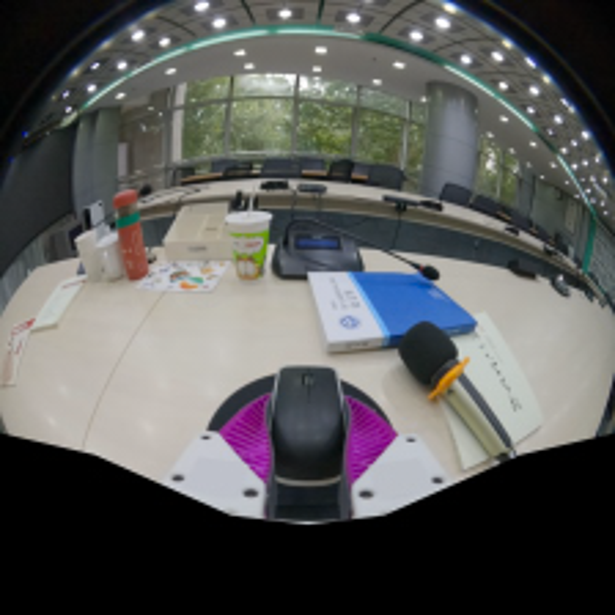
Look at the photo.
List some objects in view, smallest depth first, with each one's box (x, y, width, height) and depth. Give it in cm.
black conference microphone: [398, 321, 118, 140], 27.1 cm
red bottle: [113, 189, 35, 91], 38.4 cm
blue and white book: [308, 272, 170, 79], 39.2 cm
white mug: [96, 233, 28, 50], 41.7 cm
green and white cup: [225, 211, 47, 69], 41.8 cm
colorful sticker sheet: [137, 261, 91, 33], 50.6 cm
beige box: [162, 203, 71, 58], 56.5 cm
black chair: [222, 162, 31, 16], 244.4 cm
black chair: [327, 159, 27, 25], 260.3 cm
black chair: [439, 184, 33, 22], 269.1 cm
black chair: [368, 165, 38, 24], 274.9 cm
black chair: [469, 195, 31, 25], 306.1 cm
black chair: [211, 159, 28, 14], 357.0 cm
black chair: [299, 156, 28, 14], 386.9 cm

